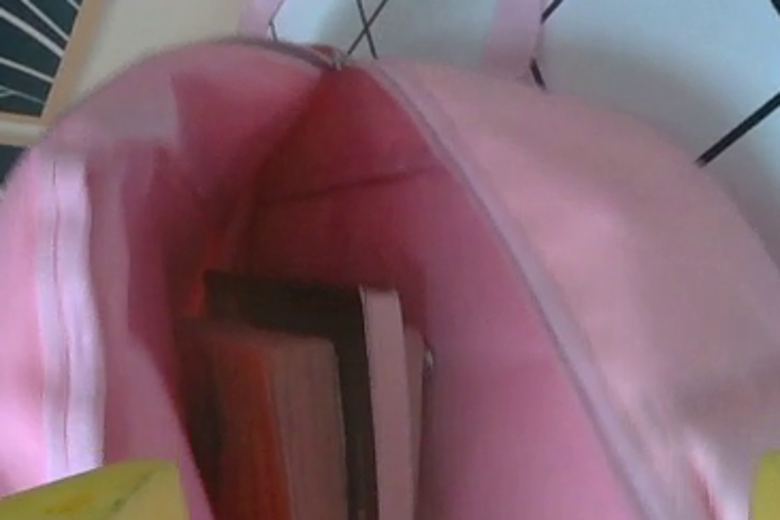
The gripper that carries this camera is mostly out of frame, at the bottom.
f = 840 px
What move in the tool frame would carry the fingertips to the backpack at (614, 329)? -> 3.6 cm right; 4.4 cm down; 9.2 cm forward
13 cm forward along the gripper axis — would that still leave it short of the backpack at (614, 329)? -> nope
